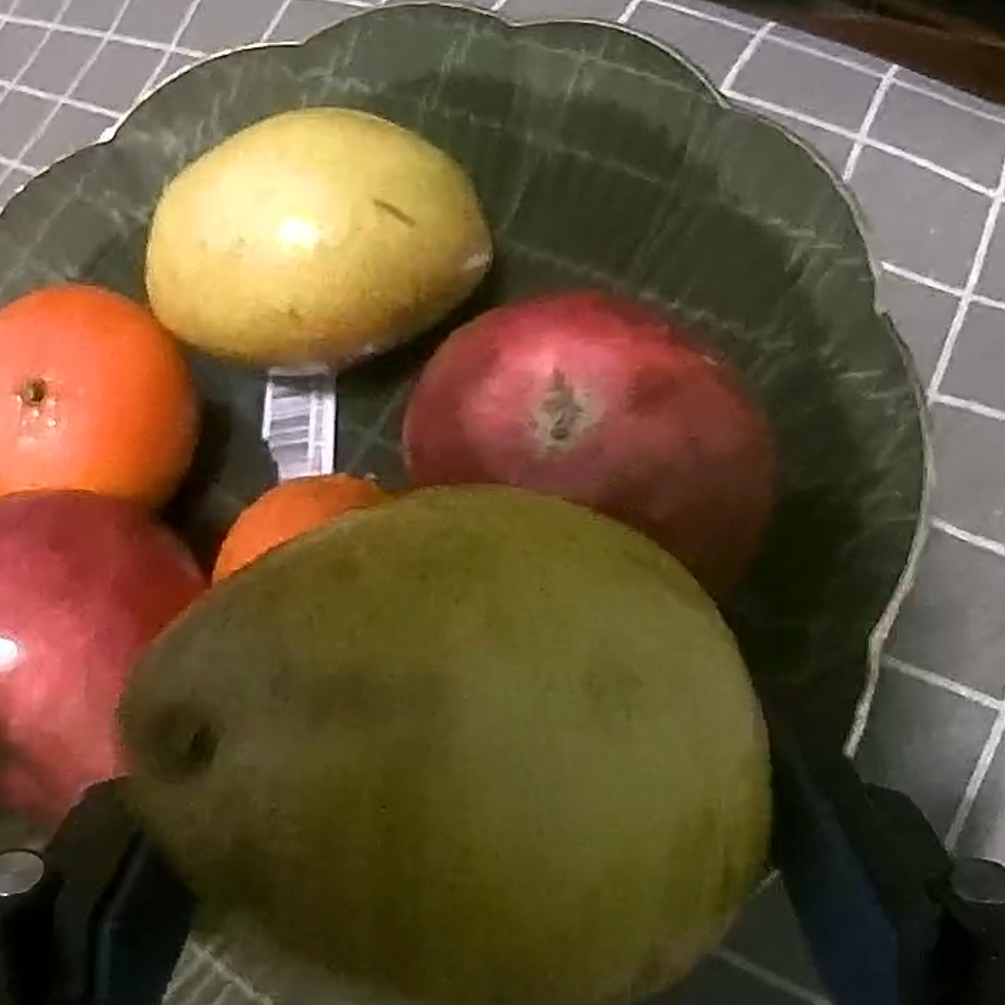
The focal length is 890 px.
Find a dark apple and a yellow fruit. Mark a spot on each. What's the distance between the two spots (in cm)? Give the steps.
Dark apple: pixel (33, 601), depth ≈ 13.9 cm
Yellow fruit: pixel (320, 232), depth ≈ 17.9 cm
Difference across the image ≈ 8.5 cm
Depth difference = 17.9 - 13.9 = 4.0 cm
Total distance = sqrt(difference across the image^2 + depth difference^2) = sqrt(8.5^2 + 4.0^2) = 9.4 cm
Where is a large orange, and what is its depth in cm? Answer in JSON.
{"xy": [73, 387], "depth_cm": 18.1}
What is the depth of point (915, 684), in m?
0.155
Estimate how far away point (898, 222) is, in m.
0.205
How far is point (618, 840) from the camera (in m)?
0.074
